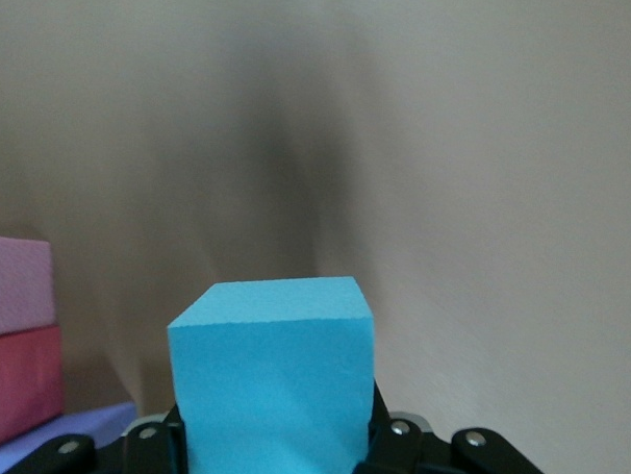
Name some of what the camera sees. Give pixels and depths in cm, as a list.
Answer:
- light blue block (273,376): 11.6 cm

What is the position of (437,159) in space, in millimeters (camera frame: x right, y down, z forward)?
(78, -49, 258)

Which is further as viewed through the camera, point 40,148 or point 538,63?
point 40,148

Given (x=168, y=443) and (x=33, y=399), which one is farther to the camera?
(x=33, y=399)

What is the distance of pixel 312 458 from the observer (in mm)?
119

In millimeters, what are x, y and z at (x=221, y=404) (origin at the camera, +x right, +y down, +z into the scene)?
(-28, 49, 117)

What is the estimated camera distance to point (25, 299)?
0.255 metres

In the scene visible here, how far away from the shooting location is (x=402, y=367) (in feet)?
0.818

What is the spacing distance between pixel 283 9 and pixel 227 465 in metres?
0.278

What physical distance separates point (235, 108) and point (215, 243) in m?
0.093

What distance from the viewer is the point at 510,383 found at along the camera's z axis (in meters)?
0.242

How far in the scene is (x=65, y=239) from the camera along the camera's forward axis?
28.4 cm

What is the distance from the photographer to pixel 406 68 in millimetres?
266

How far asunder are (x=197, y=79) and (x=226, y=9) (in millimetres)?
55

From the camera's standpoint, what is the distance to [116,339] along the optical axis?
273 millimetres

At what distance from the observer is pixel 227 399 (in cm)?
11.7

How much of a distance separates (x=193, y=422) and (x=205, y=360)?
0.020 meters
